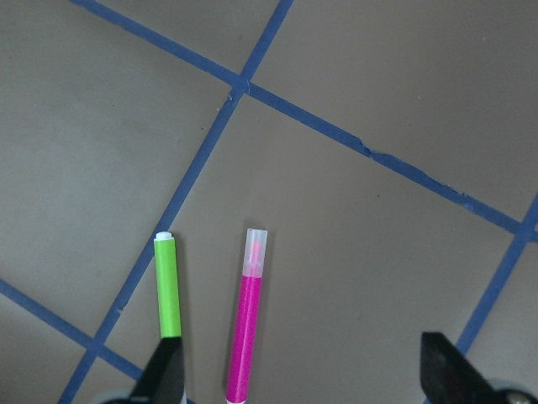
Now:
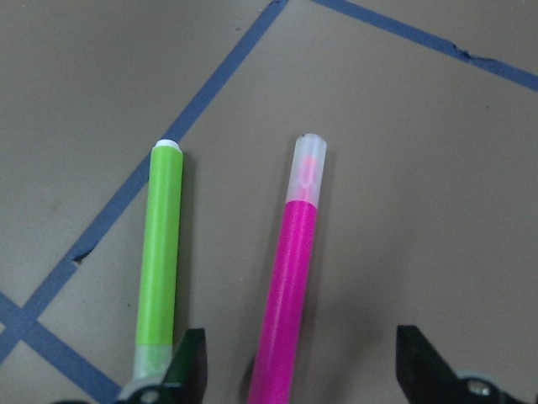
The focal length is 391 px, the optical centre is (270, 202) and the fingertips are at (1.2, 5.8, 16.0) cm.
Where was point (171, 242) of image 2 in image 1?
[174, 303]
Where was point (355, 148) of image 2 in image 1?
[287, 229]
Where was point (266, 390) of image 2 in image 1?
[236, 385]
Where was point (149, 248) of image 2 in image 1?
[162, 307]
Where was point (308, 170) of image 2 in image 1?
[255, 254]
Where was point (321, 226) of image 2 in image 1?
[265, 286]
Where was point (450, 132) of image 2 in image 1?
[351, 216]
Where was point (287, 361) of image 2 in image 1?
[247, 370]
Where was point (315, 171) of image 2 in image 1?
[259, 253]
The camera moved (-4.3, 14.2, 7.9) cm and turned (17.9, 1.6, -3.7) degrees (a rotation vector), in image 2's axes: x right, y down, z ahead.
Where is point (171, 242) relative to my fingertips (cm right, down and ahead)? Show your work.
Same point in image 1: (174, 303)
Lens distortion: small
With the camera's turn undone = (174, 303) rotated by (-17.9, -1.6, 3.7) degrees = (136, 443)
Shift in y = 443 − 242 = 201 px
Pixels from centre = 443 − 202 = 241 px
Depth = (focal length × move down − pixels from centre × move ahead) ÷ shift = (391 × 14.2 − 241 × 7.9) ÷ 201 = (5552.2 − 1903.9) ÷ 201 = 3648.3 ÷ 201 = 18.2 cm
Right of the camera = (x − centre x) × depth ÷ focal length = (171 − 270) × 18.2 ÷ 391 = -4.6 cm
Down from the camera = (y − centre y) × depth ÷ focal length = (242 − 202) × 18.2 ÷ 391 = 1.9 cm
Offset = (right, down, depth) − fingertips = (-4.6, 1.9, 18.2) − (1.2, 5.8, 16.0) = (-5.8, -3.9, 2.2) cm
Would the fingertips close on that exact spot? no
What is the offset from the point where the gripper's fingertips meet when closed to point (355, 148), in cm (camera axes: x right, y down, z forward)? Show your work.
Same point in image 1: (287, 229)
Lens distortion: small
With the camera's turn undone = (287, 229) rotated by (-17.9, -1.6, 3.7) degrees = (271, 359)
Shift in y = 359 − 148 = 211 px
Pixels from centre = 359 − 202 = 157 px
Depth = (focal length × move down − pixels from centre × move ahead) ÷ shift = (391 × 14.2 − 157 × 7.9) ÷ 211 = (5552.2 − 1240.3) ÷ 211 = 4311.9 ÷ 211 = 20.4 cm
Right of the camera = (x − centre x) × depth ÷ focal length = (355 − 270) × 20.4 ÷ 391 = 4.4 cm
Down from the camera = (y − centre y) × depth ÷ focal length = (148 − 202) × 20.4 ÷ 391 = -2.8 cm
Offset = (right, down, depth) − fingertips = (4.4, -2.8, 20.4) − (1.2, 5.8, 16.0) = (3.2, -8.6, 4.4) cm
Would the fingertips close on that exact spot? no
